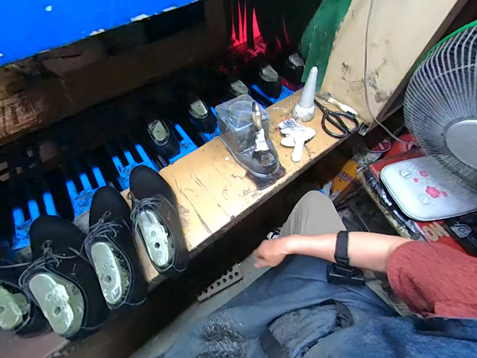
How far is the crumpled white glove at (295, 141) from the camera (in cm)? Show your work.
Edge pixels: (312, 128), (293, 161)
Physical size across the line of sight ≈ 10.9 cm
Apparent size = sqrt((312 - 293)^2 + (161 - 128)^2) = 38 px
Focal length ≈ 200 px
Depth = focal length * physical size / apparent size = 200 * 10.9 / 38 = 57.4 cm
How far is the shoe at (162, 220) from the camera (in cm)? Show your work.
Edge pixels: (144, 165), (169, 277)
Physical size across the line of sight ≈ 24.9 cm
Apparent size = sqrt((169 - 144)^2 + (277 - 165)^2) = 115 px
Depth = focal length * physical size / apparent size = 200 * 24.9 / 115 = 43.3 cm
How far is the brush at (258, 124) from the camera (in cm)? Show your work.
Edge pixels: (255, 101), (260, 152)
Physical size across the line of sight ≈ 11.7 cm
Apparent size = sqrt((260 - 255)^2 + (152 - 101)^2) = 51 px
Depth = focal length * physical size / apparent size = 200 * 11.7 / 51 = 45.9 cm
